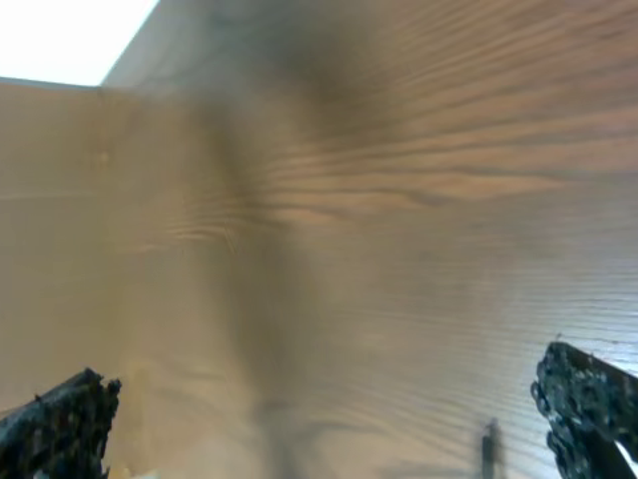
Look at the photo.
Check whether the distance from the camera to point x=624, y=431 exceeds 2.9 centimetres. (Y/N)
Y
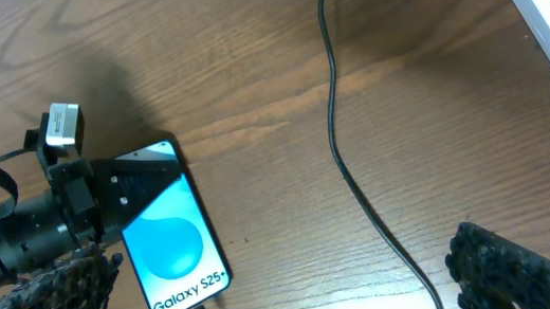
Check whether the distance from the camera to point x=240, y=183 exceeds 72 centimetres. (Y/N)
N
